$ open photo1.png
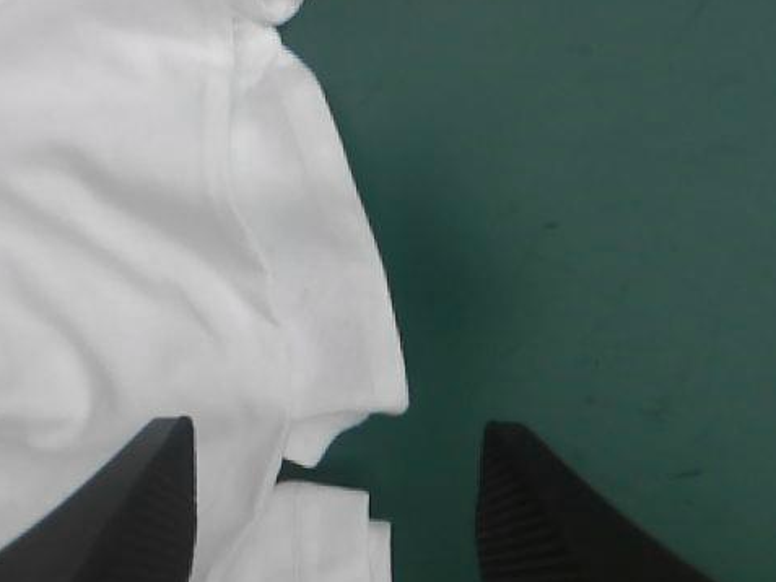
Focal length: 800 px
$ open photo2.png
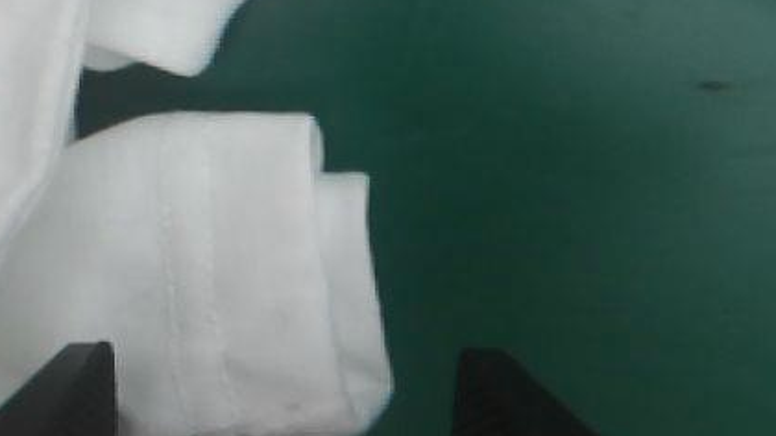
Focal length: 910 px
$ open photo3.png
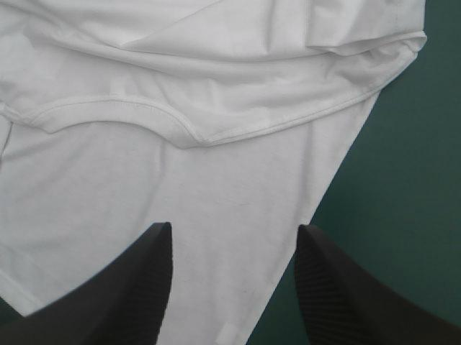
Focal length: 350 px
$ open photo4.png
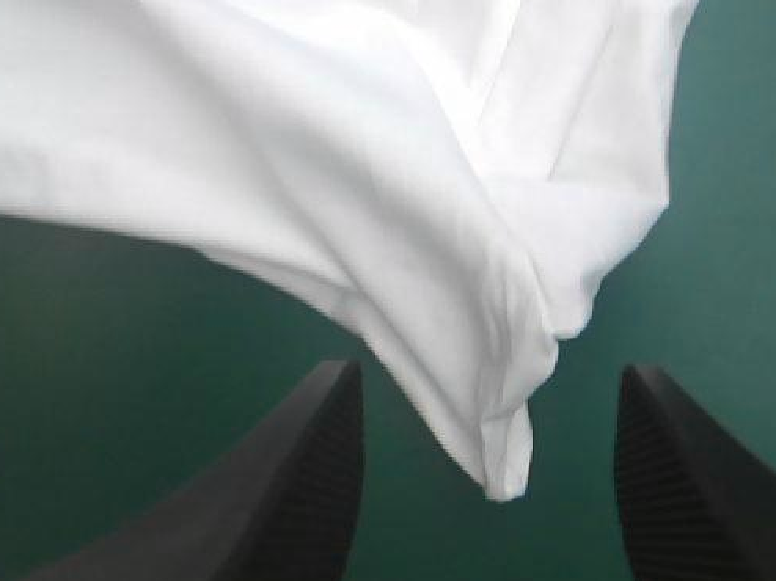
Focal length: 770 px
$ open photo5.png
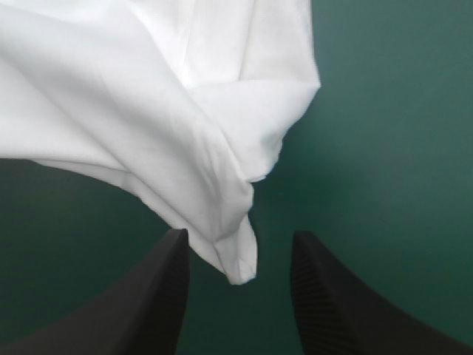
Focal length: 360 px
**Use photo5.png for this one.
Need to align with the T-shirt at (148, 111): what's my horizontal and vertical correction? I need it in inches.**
left: 1.6, up: 1.4

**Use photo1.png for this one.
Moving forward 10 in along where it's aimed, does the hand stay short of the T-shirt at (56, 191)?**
no

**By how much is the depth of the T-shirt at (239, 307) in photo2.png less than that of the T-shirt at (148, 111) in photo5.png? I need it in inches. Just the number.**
1.4

